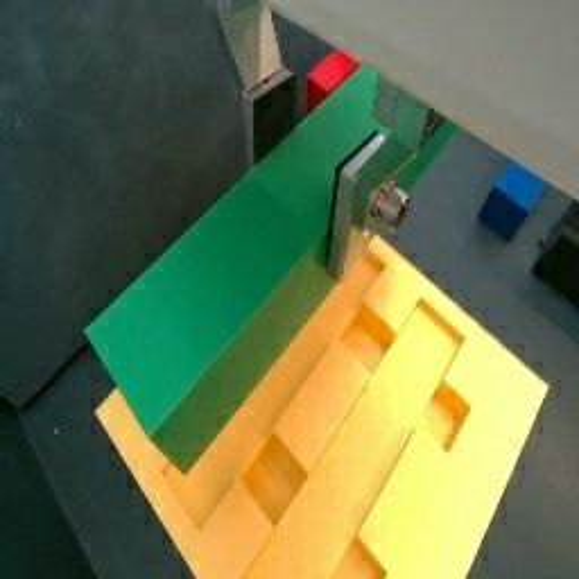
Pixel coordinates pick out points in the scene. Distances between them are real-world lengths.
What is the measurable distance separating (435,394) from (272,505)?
0.446 feet

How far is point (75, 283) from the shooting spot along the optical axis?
312mm

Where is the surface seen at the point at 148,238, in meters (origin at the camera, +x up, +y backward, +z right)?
(0.039, -0.343, -0.130)

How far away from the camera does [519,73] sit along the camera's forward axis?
0.150 ft

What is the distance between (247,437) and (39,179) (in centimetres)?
23.4

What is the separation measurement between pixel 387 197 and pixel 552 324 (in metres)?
0.314

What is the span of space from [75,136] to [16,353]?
14.6 cm

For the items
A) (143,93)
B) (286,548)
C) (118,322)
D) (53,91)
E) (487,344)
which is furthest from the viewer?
(143,93)

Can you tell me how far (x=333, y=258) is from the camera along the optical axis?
128mm

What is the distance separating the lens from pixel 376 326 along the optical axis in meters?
0.282

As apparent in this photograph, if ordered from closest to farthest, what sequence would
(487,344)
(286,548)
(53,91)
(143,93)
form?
1. (286,548)
2. (487,344)
3. (53,91)
4. (143,93)

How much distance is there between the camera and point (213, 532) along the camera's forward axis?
21.9 centimetres

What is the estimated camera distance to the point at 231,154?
0.383m

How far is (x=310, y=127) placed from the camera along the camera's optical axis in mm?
145

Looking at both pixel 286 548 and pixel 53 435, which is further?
pixel 53 435

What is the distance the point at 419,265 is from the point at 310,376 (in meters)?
0.165

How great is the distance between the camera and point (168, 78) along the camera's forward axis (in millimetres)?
339

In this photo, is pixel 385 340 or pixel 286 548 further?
pixel 385 340

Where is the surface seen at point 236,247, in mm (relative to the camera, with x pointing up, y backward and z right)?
(11, -121, -16)

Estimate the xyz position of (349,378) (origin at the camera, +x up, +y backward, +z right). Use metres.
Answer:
(-0.047, -0.256, 0.048)

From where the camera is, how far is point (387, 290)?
28.3 centimetres

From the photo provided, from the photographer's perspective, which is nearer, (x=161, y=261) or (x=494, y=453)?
(x=161, y=261)

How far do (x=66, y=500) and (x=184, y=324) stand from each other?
0.249 meters
